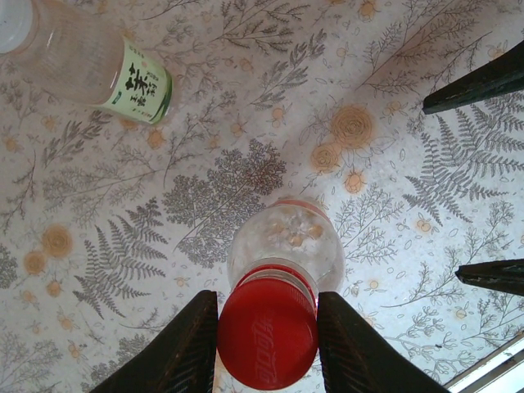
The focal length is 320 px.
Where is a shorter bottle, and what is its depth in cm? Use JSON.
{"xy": [60, 45], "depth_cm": 19.2}
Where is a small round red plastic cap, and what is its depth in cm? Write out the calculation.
Position in the image: (268, 337)
Edge pixels: (218, 334), (317, 334)
Apparent size = 317 - 218 = 99 px
Actual size ~ 2.7 cm
Depth = focal length * actual size / apparent size = 320 * 2.7 / 99 = 8.7 cm
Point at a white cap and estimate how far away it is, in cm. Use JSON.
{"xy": [13, 14], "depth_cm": 16.1}
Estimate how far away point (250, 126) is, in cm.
34.1
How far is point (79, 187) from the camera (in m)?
0.372
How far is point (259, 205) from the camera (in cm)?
34.3
